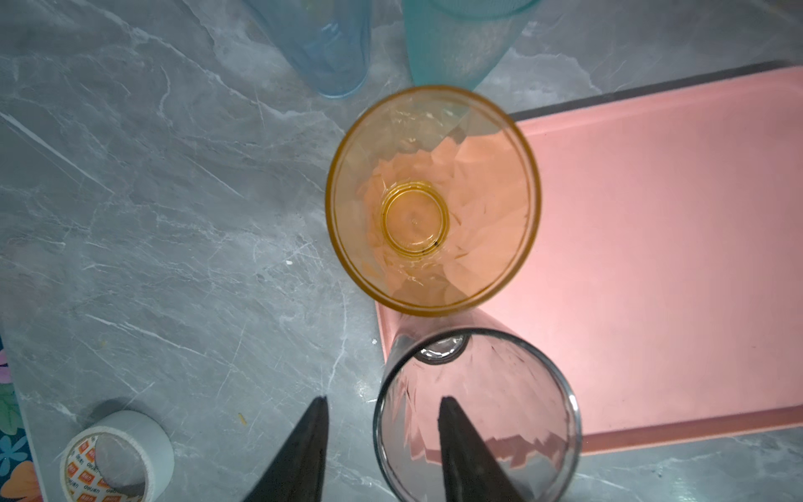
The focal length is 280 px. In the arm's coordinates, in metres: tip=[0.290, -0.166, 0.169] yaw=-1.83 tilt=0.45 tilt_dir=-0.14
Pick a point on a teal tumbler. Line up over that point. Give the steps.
Teal tumbler: pixel (486, 23)
Where the gripper would land: (385, 387)
Offset right in the image ≈ 0.046 m
Offset up in the image ≈ 0.150 m
Image right, in the arm's axes = (cos(yaw), sin(yaw)) = (cos(-1.83), sin(-1.83)) = (-0.256, -0.967)
Image up, in the arm's axes = (-sin(yaw), cos(yaw)) = (0.967, -0.256)
Move = offset right · image right + offset up · image up = 0.046 · (-0.256, -0.967) + 0.150 · (0.967, -0.256) = (0.133, -0.083) m
New position = tip + move = (0.290, -0.166) + (0.133, -0.083) = (0.423, -0.249) m
Length of the move = √(0.133² + (-0.083)²) = 0.157 m
Lined up to begin with (within 0.02 m)? 0.157 ≥ 0.02, so no
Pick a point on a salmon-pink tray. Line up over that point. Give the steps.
Salmon-pink tray: pixel (653, 293)
Where the gripper would land: (385, 387)
Offset right in the image ≈ 0.225 m
Offset up in the image ≈ 0.017 m
Image right, in the arm's axes = (cos(yaw), sin(yaw)) = (cos(-1.83), sin(-1.83)) = (-0.256, -0.967)
Image up, in the arm's axes = (-sin(yaw), cos(yaw)) = (0.967, -0.256)
Move = offset right · image right + offset up · image up = 0.225 · (-0.256, -0.967) + 0.017 · (0.967, -0.256) = (-0.041, -0.222) m
New position = tip + move = (0.290, -0.166) + (-0.041, -0.222) = (0.249, -0.388) m
Length of the move = √((-0.041)² + (-0.222)²) = 0.226 m
Lined up to begin with (within 0.02 m)? 0.226 ≥ 0.02, so no
